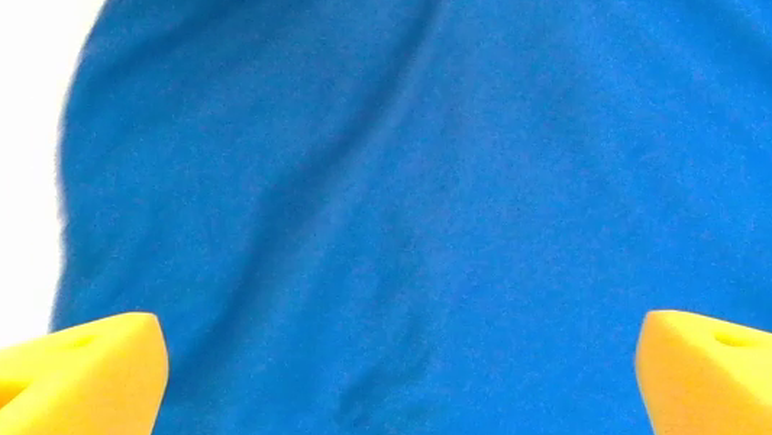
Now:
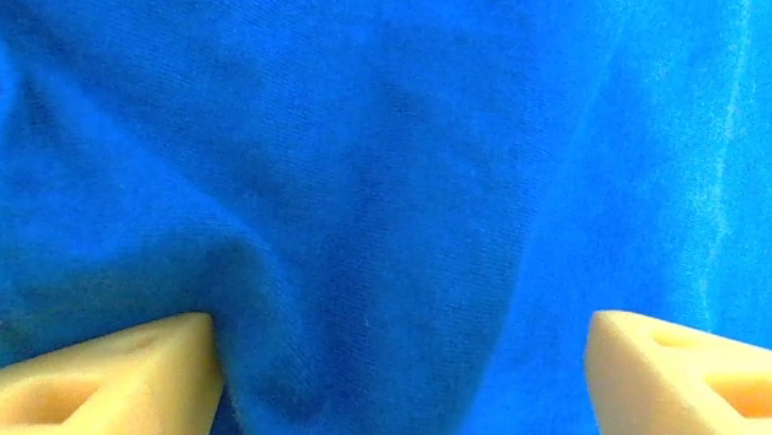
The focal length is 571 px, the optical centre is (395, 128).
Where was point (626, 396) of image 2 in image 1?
on the gripper
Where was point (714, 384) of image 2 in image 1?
on the gripper
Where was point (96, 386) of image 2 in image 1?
on the gripper
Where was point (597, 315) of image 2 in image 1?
on the gripper
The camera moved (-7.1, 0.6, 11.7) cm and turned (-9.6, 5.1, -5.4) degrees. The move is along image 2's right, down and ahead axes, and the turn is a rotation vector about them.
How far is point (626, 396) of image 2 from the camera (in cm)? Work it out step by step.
Match in image 1: it moves with the camera, so can't triangulate
Estimated depth ≈ 7.9 cm
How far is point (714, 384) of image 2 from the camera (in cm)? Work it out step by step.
Match in image 1: it moves with the camera, so can't triangulate
Estimated depth ≈ 7.0 cm
